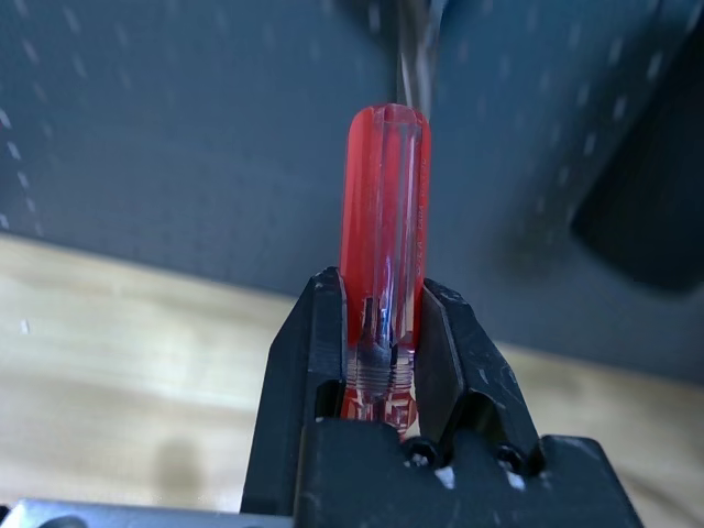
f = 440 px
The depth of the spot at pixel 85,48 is 22 cm.
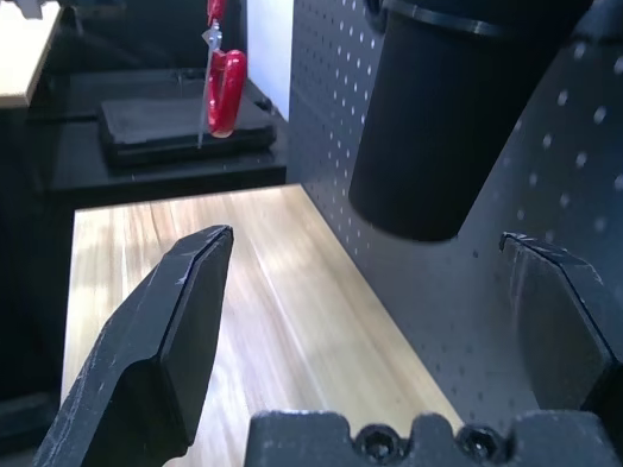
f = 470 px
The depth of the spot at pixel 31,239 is 67 cm.
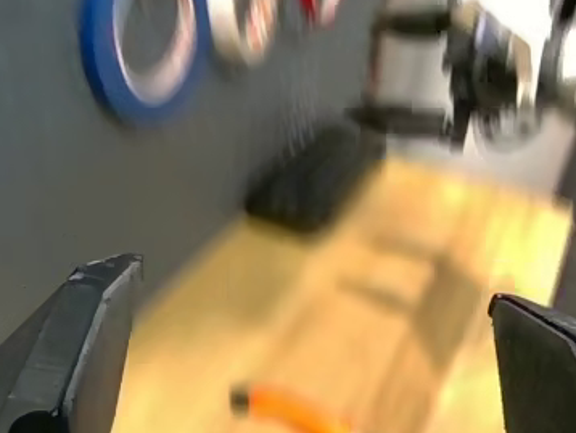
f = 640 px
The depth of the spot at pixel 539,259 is 58 cm.
